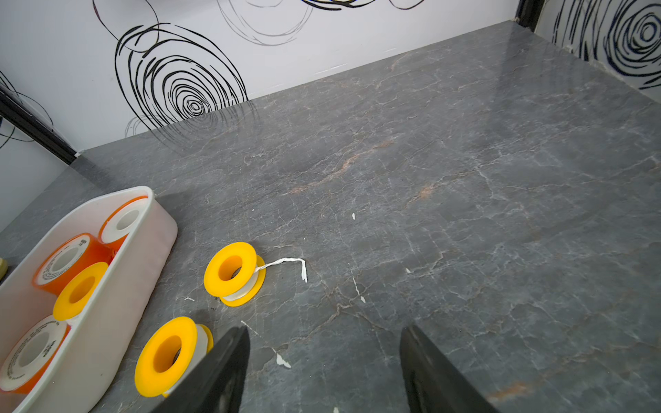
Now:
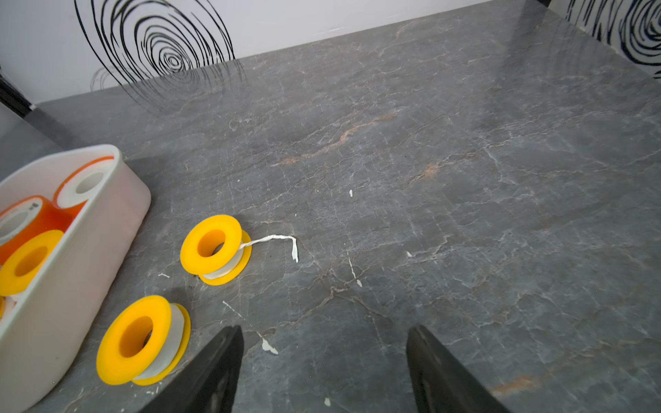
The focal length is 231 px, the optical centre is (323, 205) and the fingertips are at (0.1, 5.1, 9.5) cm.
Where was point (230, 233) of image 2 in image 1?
[247, 258]
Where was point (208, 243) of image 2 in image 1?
[227, 268]
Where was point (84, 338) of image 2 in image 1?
[122, 358]
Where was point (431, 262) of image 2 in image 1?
[428, 277]
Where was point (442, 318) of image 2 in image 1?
[440, 329]
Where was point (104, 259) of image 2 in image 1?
[140, 286]
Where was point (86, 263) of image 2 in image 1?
[125, 290]
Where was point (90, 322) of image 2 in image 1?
[127, 343]
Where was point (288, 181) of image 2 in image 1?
[297, 208]
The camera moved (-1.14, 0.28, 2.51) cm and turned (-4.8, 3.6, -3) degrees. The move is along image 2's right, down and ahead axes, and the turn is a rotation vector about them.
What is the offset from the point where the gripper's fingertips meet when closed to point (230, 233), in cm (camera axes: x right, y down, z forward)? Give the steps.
Same point in image 1: (247, 258)
Lens distortion: small
With the camera's turn undone = (247, 258) rotated by (4.8, -3.6, 3) degrees = (230, 235)
Disparity in y = 235 − 233 = 2 px, too small to triangulate
Depth ≈ 21.5 cm
Right of the camera ≈ -8.6 cm
Down from the camera ≈ 2.4 cm
Offset = (right, down, depth) − fingertips = (-8.6, 2.4, 21.5) − (0.1, 5.1, 9.5) = (-8.7, -2.7, 12.0) cm
Between the fingers? no
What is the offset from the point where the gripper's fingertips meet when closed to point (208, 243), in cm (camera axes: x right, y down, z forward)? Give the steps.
Same point in image 1: (227, 268)
Lens distortion: small
With the camera's turn undone = (227, 268) rotated by (4.8, -3.6, 3) degrees = (209, 244)
Disparity in x = 209 − 208 = 1 px, too small to triangulate
Depth ≈ 22.5 cm
Right of the camera ≈ -11.2 cm
Down from the camera ≈ 3.4 cm
Offset = (right, down, depth) − fingertips = (-11.2, 3.4, 22.5) − (0.1, 5.1, 9.5) = (-11.3, -1.7, 13.0) cm
Between the fingers? no
